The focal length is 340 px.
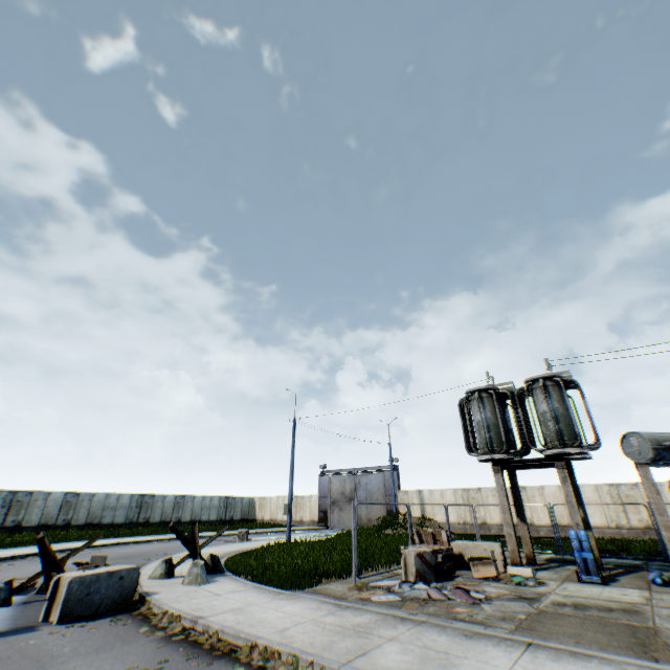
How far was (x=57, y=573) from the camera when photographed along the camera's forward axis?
10.1m

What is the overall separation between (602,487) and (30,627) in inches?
1286

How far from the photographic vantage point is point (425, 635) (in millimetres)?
5945

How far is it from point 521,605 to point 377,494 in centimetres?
3086

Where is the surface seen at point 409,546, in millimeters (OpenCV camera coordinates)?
(2583, 7317, 11562)

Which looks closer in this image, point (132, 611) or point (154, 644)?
point (154, 644)

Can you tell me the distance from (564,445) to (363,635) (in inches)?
385

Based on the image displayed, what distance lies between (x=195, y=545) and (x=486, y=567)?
963cm

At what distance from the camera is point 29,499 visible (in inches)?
1184

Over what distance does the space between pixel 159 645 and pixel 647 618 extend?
9.66 m

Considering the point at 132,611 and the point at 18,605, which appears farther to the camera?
the point at 18,605

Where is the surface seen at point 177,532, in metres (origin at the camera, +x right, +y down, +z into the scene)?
(-5.18, 6.49, 11.02)

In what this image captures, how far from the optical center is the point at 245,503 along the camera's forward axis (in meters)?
46.5

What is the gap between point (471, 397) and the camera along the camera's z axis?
14.6 meters

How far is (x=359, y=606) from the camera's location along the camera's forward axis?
7703 mm

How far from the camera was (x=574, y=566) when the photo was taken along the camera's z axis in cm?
1279

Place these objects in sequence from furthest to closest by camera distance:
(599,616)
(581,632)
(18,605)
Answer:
1. (18,605)
2. (599,616)
3. (581,632)

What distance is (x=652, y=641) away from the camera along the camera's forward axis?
571cm

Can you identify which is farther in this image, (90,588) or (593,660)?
(90,588)

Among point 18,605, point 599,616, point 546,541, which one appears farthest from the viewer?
point 546,541

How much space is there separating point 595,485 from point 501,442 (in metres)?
19.4

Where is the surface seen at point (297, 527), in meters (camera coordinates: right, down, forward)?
(-4.28, 22.11, 38.56)

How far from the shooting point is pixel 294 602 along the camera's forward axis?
8.05 metres
